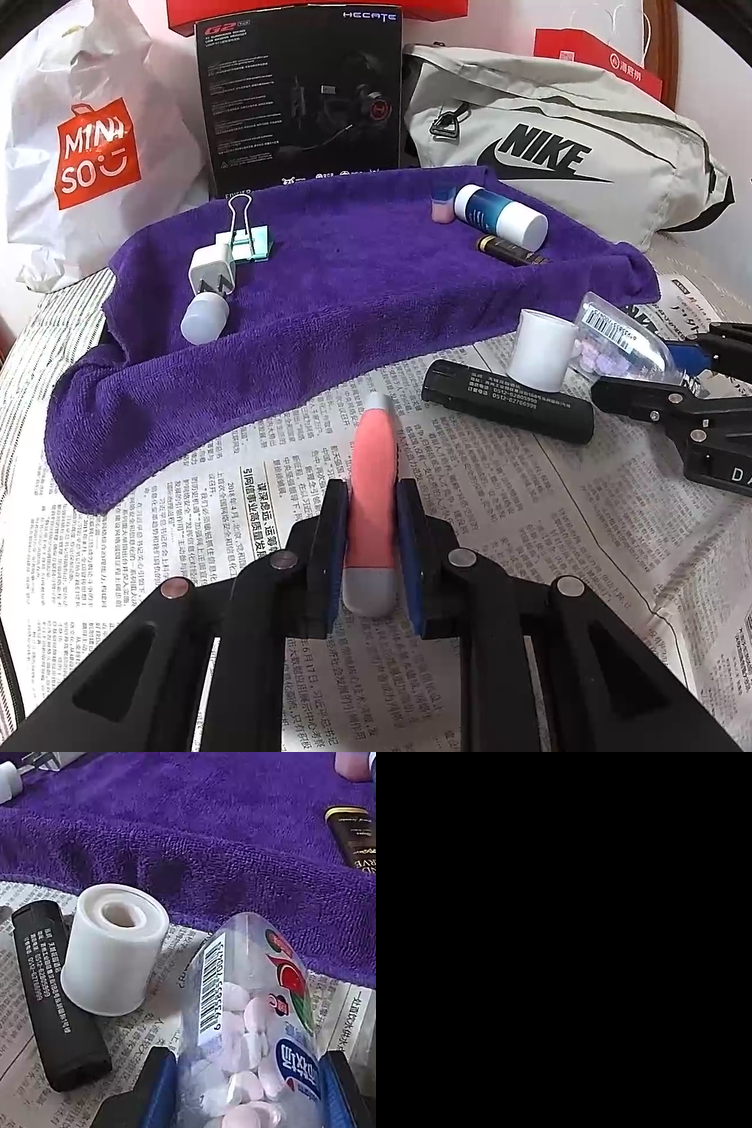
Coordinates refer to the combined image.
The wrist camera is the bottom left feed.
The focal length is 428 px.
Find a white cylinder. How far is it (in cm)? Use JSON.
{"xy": [113, 958], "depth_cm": 11.6}
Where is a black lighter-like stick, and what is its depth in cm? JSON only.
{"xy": [57, 996], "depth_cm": 12.7}
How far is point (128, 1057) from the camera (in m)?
0.13
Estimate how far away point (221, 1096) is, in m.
0.09
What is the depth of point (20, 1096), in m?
0.12
